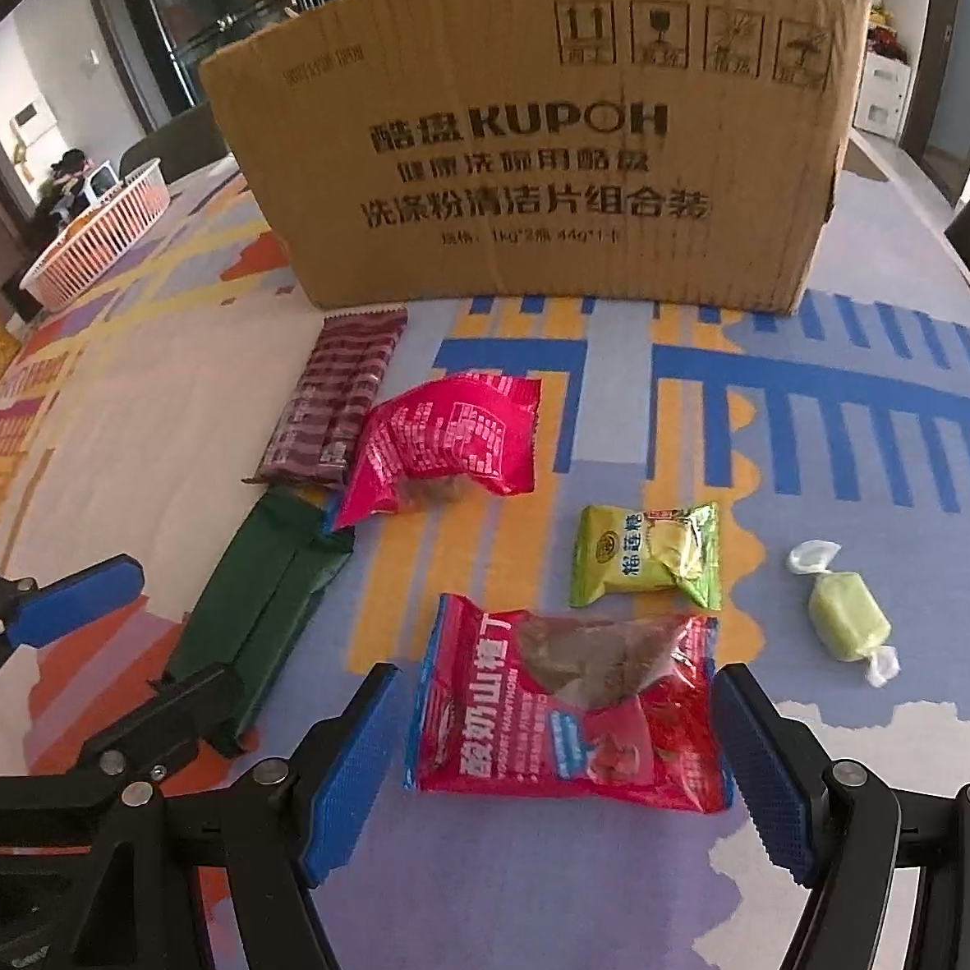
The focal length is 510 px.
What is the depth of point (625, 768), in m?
0.11
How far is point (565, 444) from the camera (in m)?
0.17
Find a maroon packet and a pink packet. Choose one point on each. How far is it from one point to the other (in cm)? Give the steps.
Maroon packet: pixel (312, 443), depth ~ 17.4 cm
Pink packet: pixel (462, 424), depth ~ 14.4 cm
Gap across the image ~ 6.5 cm
Depth gap = 17.4 - 14.4 = 3.0 cm
Distance = sqrt(gap across the image**2 + depth gap**2) = sqrt(6.5**2 + 3.0**2) = 7.2 cm
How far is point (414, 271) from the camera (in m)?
0.20
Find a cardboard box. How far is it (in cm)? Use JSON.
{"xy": [453, 131], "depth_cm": 13.1}
